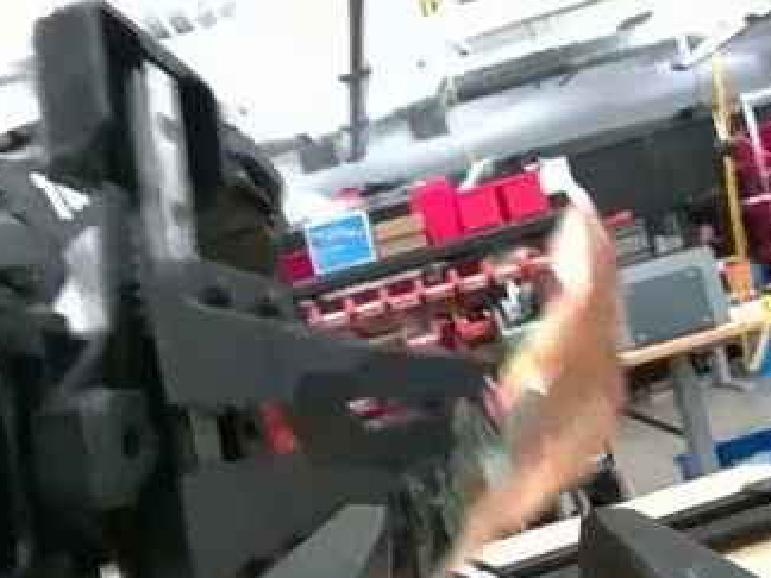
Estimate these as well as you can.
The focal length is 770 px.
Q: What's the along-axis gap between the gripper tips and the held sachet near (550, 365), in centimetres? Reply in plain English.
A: For the fingertips to be even with the held sachet near (550, 365), the arm must advance 4.1 cm.
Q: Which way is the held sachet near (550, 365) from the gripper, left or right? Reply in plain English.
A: Horizontally, the held sachet near (550, 365) is offset from the gripper to the right.
